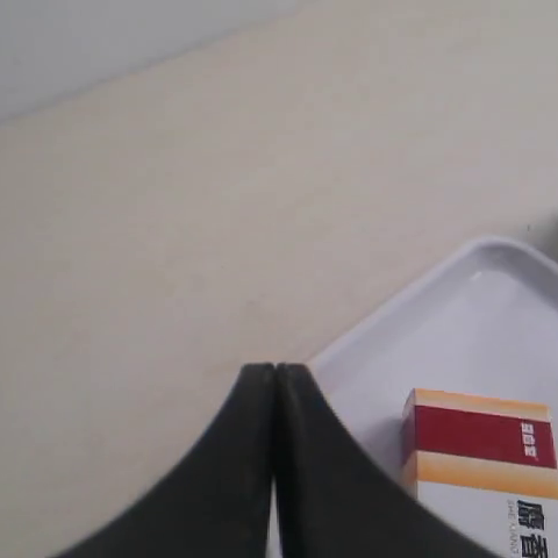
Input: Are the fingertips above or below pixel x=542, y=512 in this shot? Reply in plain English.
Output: In the shot, the fingertips are above pixel x=542, y=512.
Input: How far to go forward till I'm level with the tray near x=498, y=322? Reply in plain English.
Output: Approximately 184 millimeters.
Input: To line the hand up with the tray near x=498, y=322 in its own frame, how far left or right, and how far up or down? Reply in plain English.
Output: Move 122 millimeters right and 76 millimeters down.
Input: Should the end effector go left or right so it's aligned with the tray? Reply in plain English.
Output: Pretty sure it's right.
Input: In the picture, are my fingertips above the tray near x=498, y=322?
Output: No.
